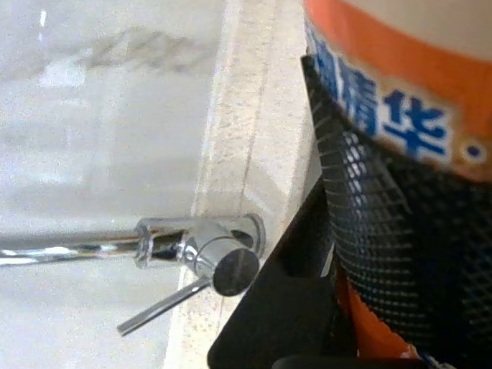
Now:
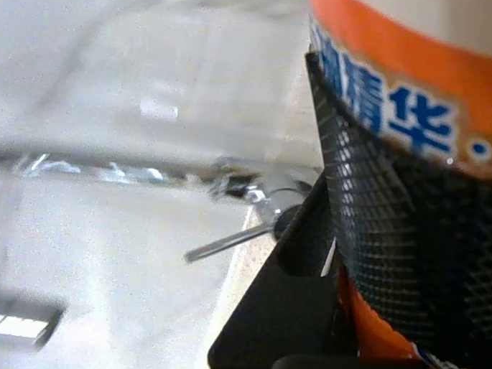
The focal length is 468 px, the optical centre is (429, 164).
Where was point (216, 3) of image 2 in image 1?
[109, 62]
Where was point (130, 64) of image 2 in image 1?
[17, 137]
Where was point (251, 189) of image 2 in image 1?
[182, 246]
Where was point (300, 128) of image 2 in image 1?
[223, 179]
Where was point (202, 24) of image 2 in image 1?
[97, 83]
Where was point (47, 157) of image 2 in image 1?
out of view
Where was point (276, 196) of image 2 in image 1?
[211, 247]
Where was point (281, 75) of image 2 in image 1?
[192, 127]
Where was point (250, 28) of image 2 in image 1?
[151, 82]
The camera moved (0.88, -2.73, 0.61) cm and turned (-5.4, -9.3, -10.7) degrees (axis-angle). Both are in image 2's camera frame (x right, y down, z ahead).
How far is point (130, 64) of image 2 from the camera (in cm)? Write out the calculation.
Match in image 1: (17, 137)
Lens distortion: too large to triangulate
Depth by eye ≈ 41.9 cm
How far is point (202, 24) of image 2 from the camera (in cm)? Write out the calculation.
Match in image 1: (97, 83)
Lens distortion: too large to triangulate
Depth by eye ≈ 43.6 cm
